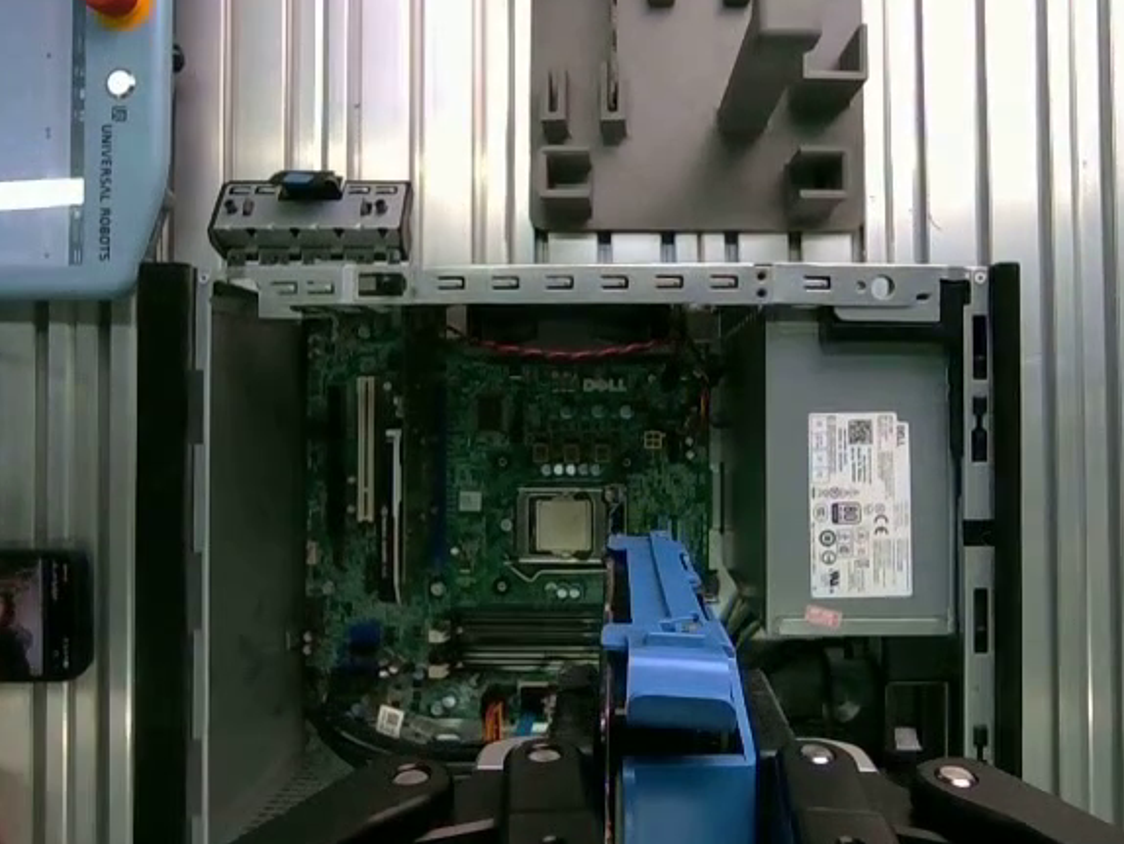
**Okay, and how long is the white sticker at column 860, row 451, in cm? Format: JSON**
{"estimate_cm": 7.7}

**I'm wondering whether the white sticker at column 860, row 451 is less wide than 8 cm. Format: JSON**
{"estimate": true}

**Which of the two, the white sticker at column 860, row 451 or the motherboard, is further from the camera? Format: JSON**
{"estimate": "motherboard"}

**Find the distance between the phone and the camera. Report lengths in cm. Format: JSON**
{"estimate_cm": 46.6}

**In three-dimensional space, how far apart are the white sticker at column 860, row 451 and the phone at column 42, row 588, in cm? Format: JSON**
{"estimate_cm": 48.3}

